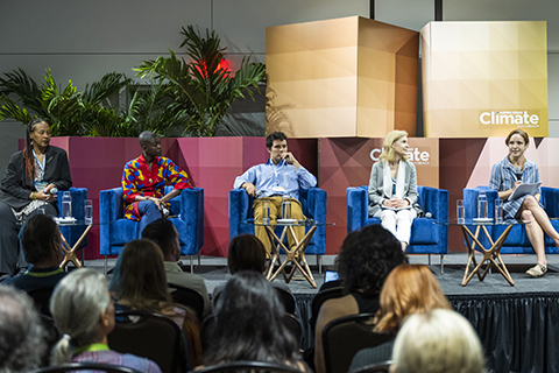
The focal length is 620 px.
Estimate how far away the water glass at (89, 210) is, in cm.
484.8
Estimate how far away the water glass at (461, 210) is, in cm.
489.8
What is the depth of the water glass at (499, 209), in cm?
490.2
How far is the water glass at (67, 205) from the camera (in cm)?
486.7
